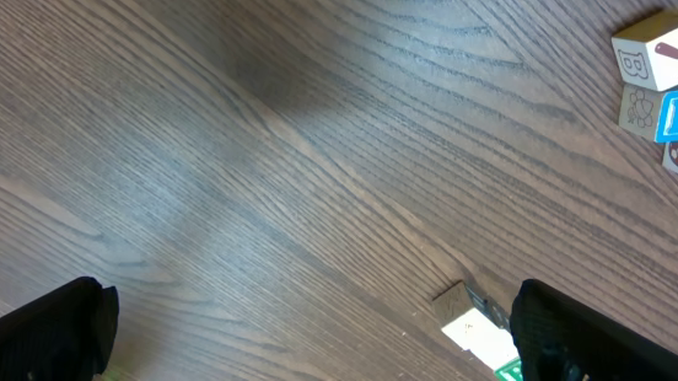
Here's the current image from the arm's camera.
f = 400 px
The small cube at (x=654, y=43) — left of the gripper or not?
no
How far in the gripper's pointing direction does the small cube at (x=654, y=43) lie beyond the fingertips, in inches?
5.6 in
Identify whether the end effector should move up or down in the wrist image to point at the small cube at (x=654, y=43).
up
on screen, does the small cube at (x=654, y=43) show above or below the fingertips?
above
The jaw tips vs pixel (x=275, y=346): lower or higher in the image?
higher
